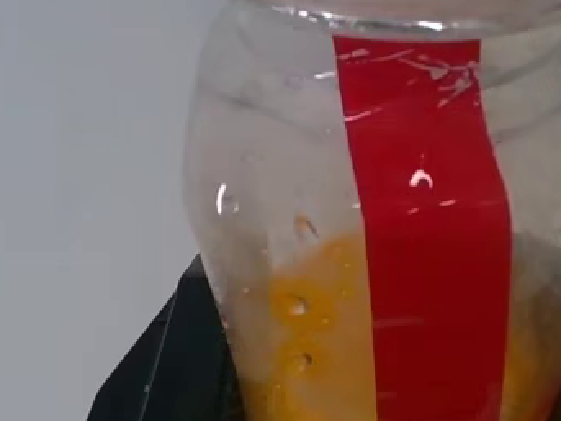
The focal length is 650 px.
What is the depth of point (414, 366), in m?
0.063
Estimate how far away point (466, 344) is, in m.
0.063
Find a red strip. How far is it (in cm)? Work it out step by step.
Position in the image: (426, 330)
Edge pixels: (372, 314), (507, 304)
Size in the image = √((507 - 372)² + (314 - 304)²) = 135 px
True size ≈ 1.3 cm
Depth = focal length × true size / size in the image = 650 × 1.3 / 135 = 6.3 cm
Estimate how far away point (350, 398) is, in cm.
6.4
